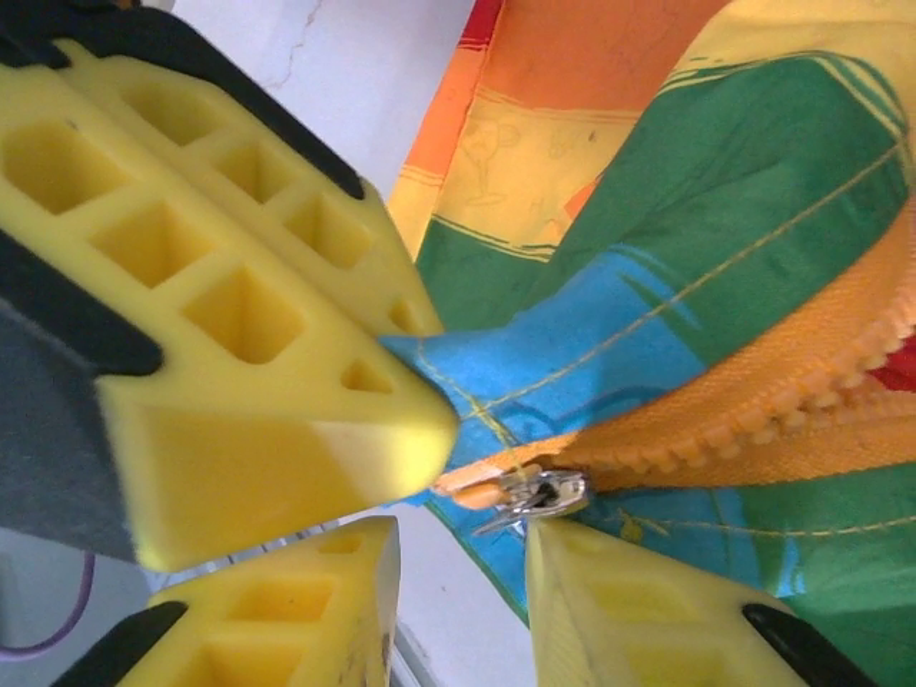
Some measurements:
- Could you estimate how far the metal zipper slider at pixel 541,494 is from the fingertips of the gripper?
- 22 millimetres.
